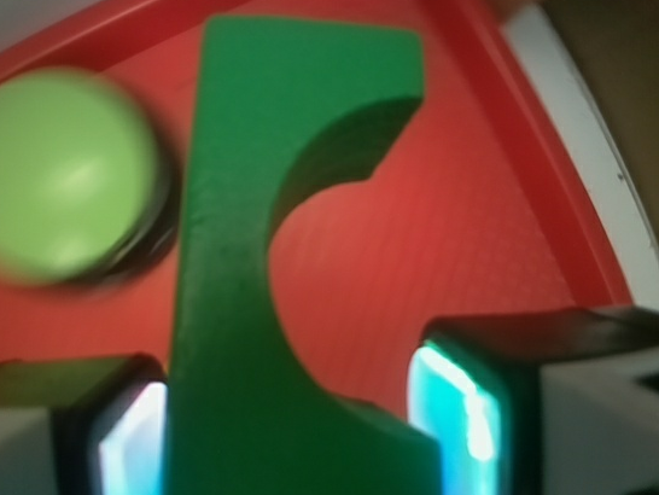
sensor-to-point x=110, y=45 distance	15.0 cm
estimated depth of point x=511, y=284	18.8 cm
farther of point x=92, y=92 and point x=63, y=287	point x=63, y=287
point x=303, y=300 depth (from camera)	17.1 cm
